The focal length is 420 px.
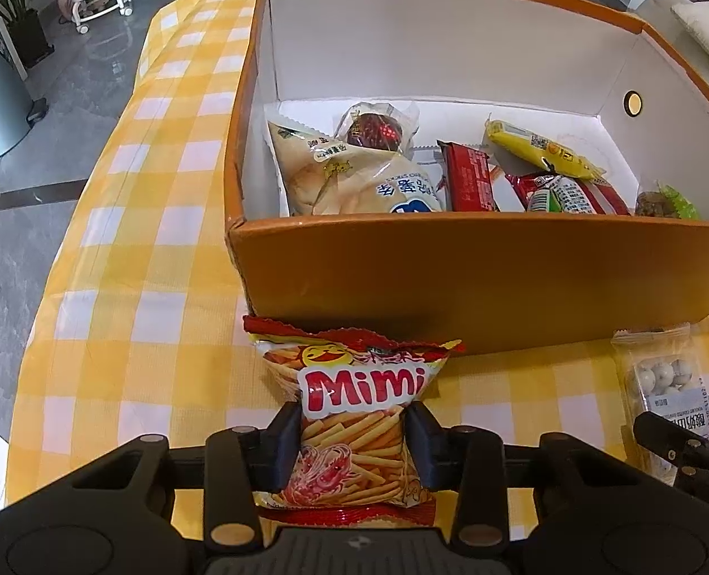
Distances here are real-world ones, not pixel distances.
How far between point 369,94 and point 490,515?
30.4 cm

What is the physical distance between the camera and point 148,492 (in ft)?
0.219

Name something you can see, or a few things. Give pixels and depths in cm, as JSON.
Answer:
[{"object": "orange box", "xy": [498, 280], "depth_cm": 13.7}, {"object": "bread bag", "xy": [351, 178], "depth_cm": 18.3}, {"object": "yogurt pack", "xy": [656, 381], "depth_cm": 19.3}]

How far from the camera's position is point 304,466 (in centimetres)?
13.6

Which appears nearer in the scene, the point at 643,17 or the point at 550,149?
the point at 550,149

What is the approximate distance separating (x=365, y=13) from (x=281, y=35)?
5.8cm

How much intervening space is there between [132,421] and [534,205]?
253 mm

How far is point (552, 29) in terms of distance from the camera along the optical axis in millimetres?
248

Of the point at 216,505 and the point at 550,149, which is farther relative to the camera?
the point at 550,149

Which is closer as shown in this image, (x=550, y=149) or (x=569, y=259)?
(x=569, y=259)

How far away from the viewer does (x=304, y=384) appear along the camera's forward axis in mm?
141

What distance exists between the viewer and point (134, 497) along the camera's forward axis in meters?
0.063

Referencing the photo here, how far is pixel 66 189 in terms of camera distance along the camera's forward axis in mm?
785

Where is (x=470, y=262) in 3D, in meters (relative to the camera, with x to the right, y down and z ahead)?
(0.035, -0.008, 0.125)

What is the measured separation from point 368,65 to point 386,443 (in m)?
0.258

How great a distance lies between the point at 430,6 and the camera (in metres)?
0.236

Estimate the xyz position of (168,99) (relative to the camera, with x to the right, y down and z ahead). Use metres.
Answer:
(-0.155, -0.159, 0.304)

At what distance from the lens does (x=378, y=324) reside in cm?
15.8
